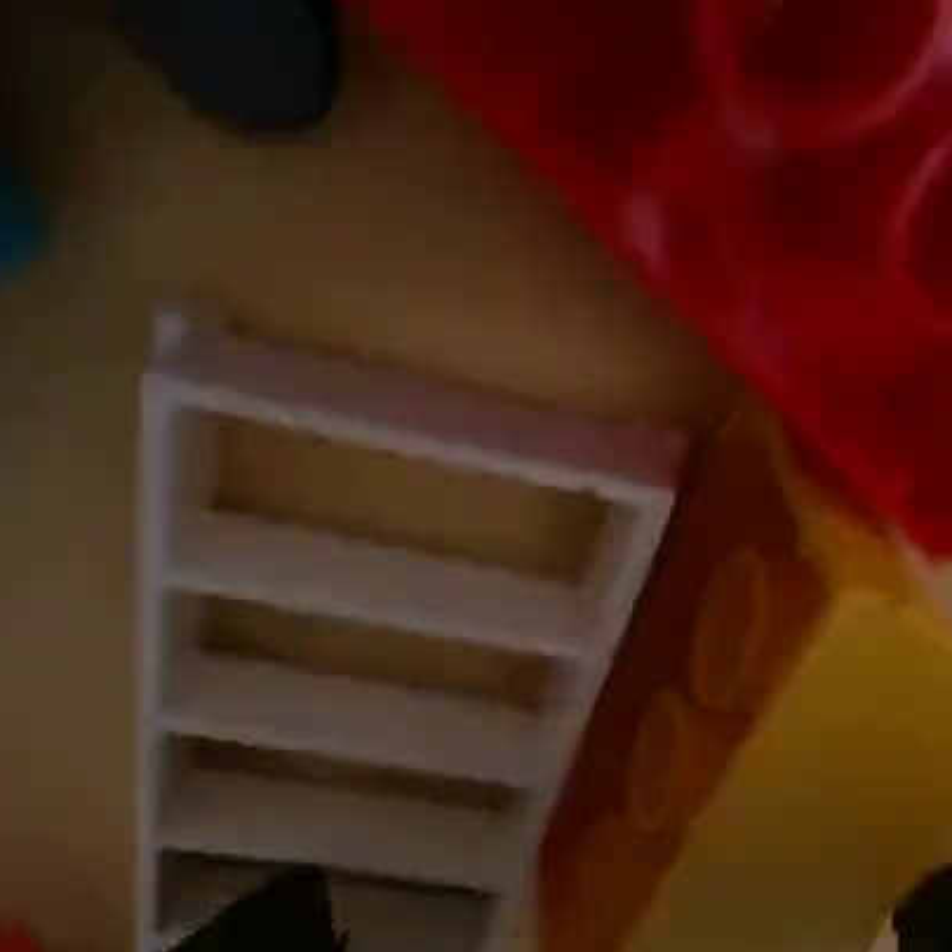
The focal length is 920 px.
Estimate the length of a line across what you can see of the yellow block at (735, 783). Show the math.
Actual size ≈ 3.3 cm
Endpoints: (586, 726), (942, 862)
Apparent size = sqrt((942 - 586)^2 + (862 - 726)^2) = 381 px
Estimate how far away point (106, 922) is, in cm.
11.9
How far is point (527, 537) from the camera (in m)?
0.085
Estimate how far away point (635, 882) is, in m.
0.072
